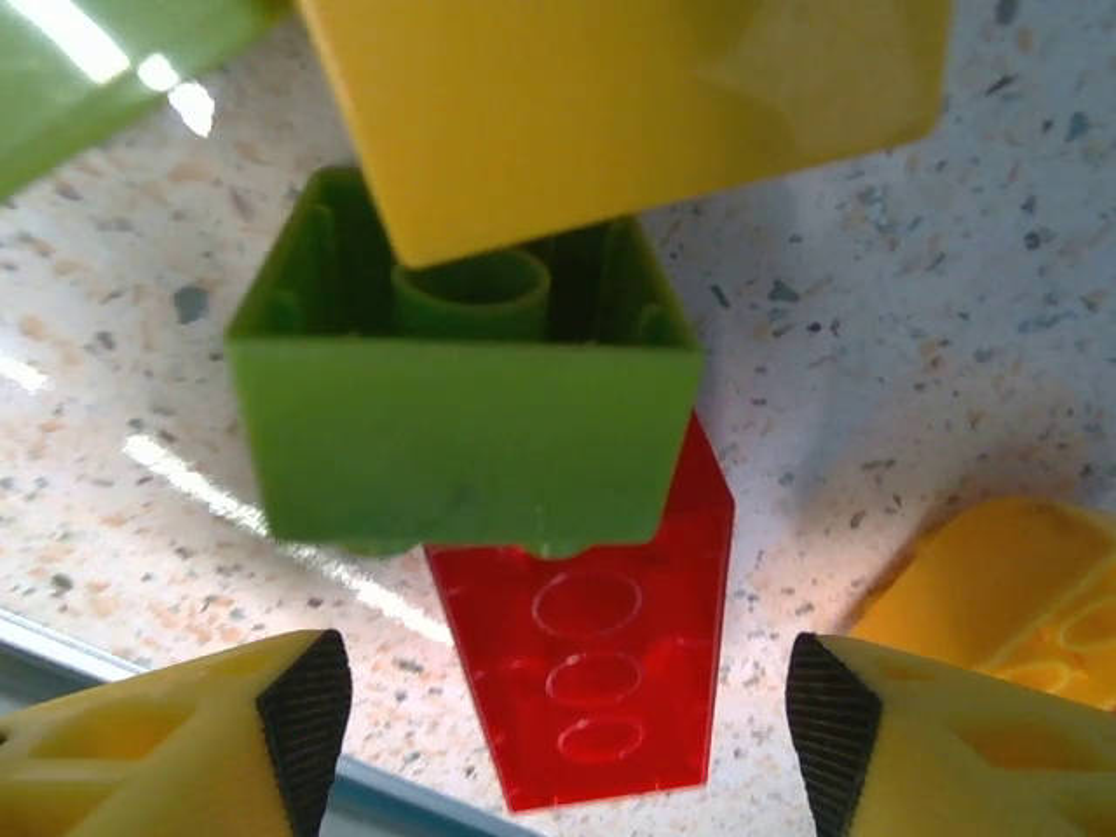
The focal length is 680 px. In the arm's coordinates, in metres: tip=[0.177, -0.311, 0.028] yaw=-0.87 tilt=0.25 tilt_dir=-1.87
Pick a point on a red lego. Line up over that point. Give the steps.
Red lego: at (590, 653)
Where the gripper would land: (567, 666)
Error right in the picture ≈ 0.003 m
Error up in the picture ≈ 0.009 m
Picture right, in the arm's axes = (cos(yaw), sin(yaw)) = (cos(-0.87), sin(-0.87)) = (0.645, -0.764)
Picture up, in the arm's axes = (-sin(yaw), cos(yaw)) = (0.764, 0.645)
Move = error right × picture right + error up × picture up = 0.003 × (0.645, -0.764) + 0.009 × (0.764, 0.645) = (0.009, 0.004) m
Goal = tip + move = (0.177, -0.311) + (0.009, 0.004) = (0.186, -0.307) m
Distance to move = √(0.009² + 0.004²) = 0.010 m
Lined up before the move (within 0.02 m)? 0.010 < 0.02, so yes
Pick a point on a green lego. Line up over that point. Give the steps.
Green lego: at (447, 431)
Where the gripper would land: (567, 666)
Error right in the picture ≈ -0.009 m
Error up in the picture ≈ 0.055 m
Picture right, in the arm's axes = (cos(yaw), sin(yaw)) = (cos(-0.87), sin(-0.87)) = (0.645, -0.764)
Picture up, in the arm's axes = (-sin(yaw), cos(yaw)) = (0.764, 0.645)
Move = error right × picture right + error up × picture up = -0.009 × (0.645, -0.764) + 0.055 × (0.764, 0.645) = (0.036, 0.042) m
Goal = tip + move = (0.177, -0.311) + (0.036, 0.042) = (0.213, -0.269) m
Distance to move = √(0.036² + 0.042²) = 0.055 m
Lined up before the move (within 0.02 m)? 0.055 ≥ 0.02, so no
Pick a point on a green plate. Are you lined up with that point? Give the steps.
Green plate: at (82, 61)
Where the gripper would land: (567, 666)
Error right in the picture ≈ -0.024 m
Error up in the picture ≈ 0.079 m
Picture right, in the arm's axes = (cos(yaw), sin(yaw)) = (cos(-0.87), sin(-0.87)) = (0.645, -0.764)
Picture up, in the arm's axes = (-sin(yaw), cos(yaw)) = (0.764, 0.645)
Move = error right × picture right + error up × picture up = -0.024 × (0.645, -0.764) + 0.079 × (0.764, 0.645) = (0.045, 0.069) m
Goal = tip + move = (0.177, -0.311) + (0.045, 0.069) = (0.222, -0.242) m
Distance to move = √(0.045² + 0.069²) = 0.082 m
Lined up (within 0.02 m)? 0.082 ≥ 0.02, so no
